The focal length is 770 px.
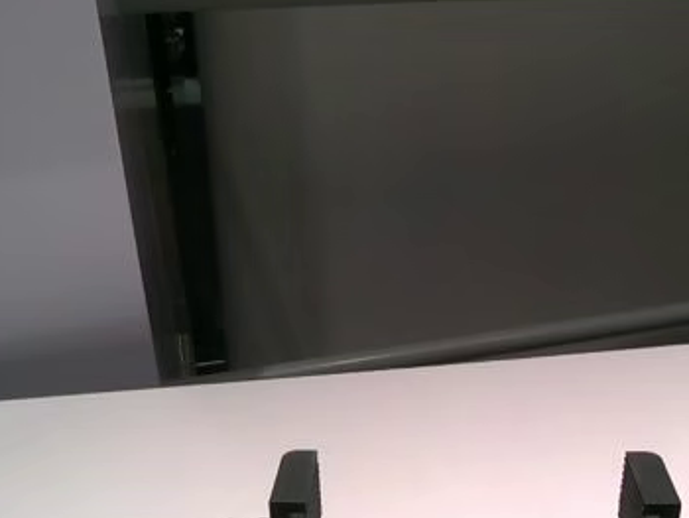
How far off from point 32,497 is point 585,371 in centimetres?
29.4

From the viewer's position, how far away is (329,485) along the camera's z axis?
35.6 centimetres

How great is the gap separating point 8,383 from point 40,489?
14.6 cm

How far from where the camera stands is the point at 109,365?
503 millimetres

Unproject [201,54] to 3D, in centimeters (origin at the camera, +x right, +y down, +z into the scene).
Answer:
(-14.4, -21.0, 81.4)

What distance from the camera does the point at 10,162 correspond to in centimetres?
45.5

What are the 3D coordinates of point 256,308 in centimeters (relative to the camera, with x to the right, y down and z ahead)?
(-9.7, 5.6, 89.6)

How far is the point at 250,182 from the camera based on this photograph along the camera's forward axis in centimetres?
84.8

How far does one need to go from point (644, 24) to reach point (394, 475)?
70.1cm

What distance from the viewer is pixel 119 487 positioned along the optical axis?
1.209 ft

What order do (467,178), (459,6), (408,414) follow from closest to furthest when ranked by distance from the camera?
(408,414) → (459,6) → (467,178)

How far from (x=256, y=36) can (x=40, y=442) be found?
50.8 centimetres

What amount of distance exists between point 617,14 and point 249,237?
0.485m

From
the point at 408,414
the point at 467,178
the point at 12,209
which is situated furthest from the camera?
the point at 467,178

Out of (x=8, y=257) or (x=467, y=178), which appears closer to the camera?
(x=8, y=257)

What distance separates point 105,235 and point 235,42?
38.9 centimetres

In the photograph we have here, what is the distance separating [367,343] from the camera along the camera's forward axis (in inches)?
36.37

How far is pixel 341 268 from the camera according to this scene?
0.888 meters

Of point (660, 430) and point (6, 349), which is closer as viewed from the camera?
point (660, 430)

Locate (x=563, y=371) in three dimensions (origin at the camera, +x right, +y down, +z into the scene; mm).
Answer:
(129, 66, 441)

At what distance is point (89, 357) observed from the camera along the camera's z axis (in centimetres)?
50.0

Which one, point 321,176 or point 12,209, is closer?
point 12,209

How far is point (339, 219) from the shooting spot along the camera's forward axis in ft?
2.851
